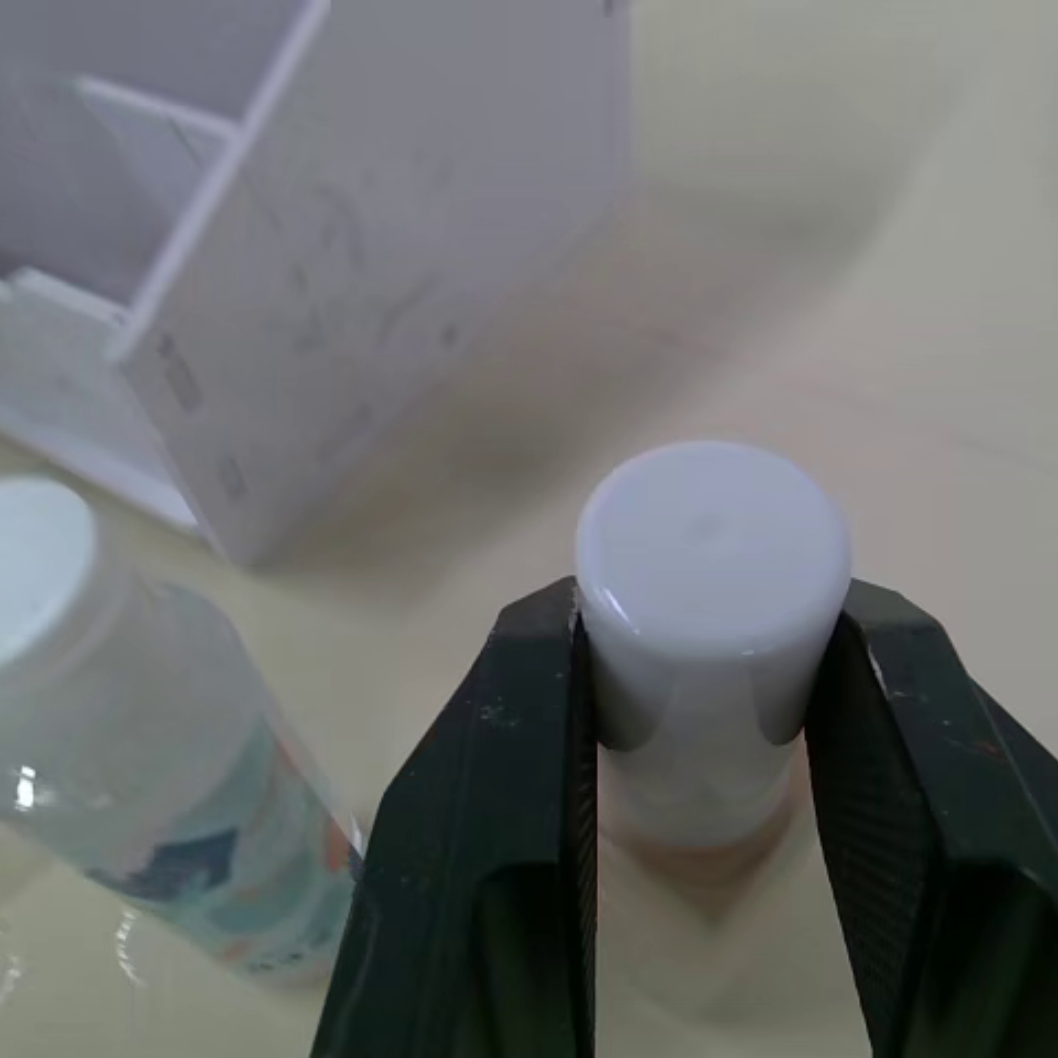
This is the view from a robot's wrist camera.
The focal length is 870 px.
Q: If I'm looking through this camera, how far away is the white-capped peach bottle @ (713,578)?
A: About 8 centimetres.
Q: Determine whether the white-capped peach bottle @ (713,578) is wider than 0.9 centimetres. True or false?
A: true
